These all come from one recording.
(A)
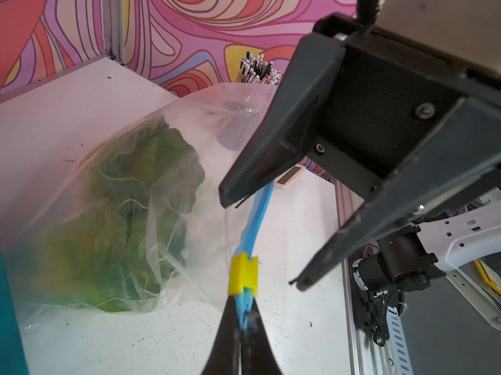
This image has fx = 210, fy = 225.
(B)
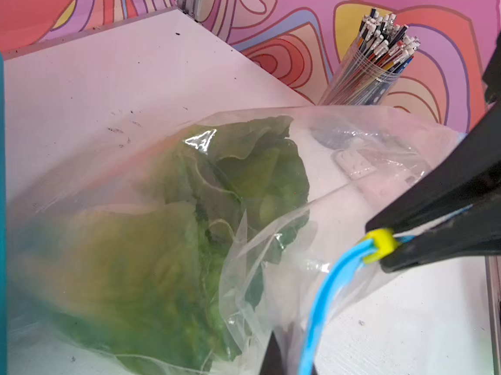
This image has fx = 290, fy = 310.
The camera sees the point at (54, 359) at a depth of 9.4 inches.
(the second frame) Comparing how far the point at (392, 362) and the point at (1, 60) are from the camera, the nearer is the point at (1, 60).
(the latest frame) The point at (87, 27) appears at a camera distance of 19.6 inches.
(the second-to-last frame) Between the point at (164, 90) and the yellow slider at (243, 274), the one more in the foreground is the yellow slider at (243, 274).
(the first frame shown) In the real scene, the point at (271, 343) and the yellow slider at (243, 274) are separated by 11.5 inches, point to point.
